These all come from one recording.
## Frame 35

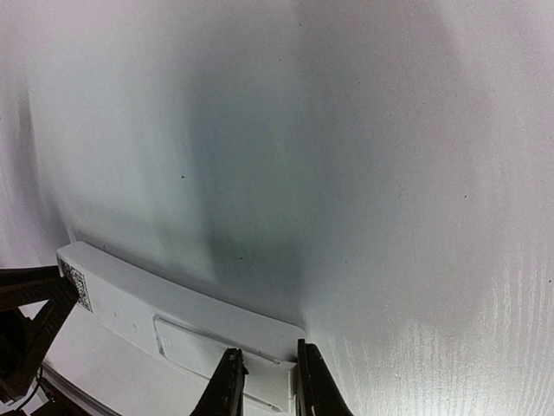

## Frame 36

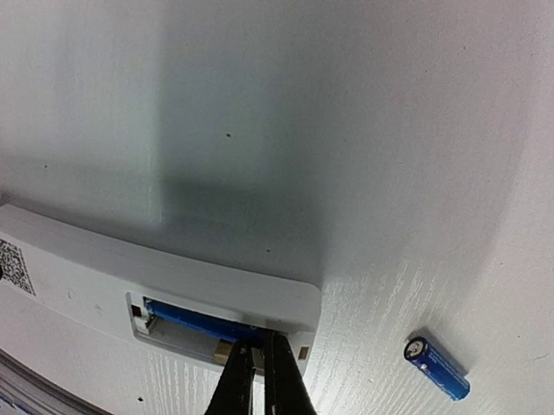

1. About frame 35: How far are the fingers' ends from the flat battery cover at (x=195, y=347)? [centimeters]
2.9 centimetres
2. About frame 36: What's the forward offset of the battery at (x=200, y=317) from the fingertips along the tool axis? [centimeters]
0.9 centimetres
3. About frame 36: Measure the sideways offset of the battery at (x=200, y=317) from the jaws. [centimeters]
1.8 centimetres to the left
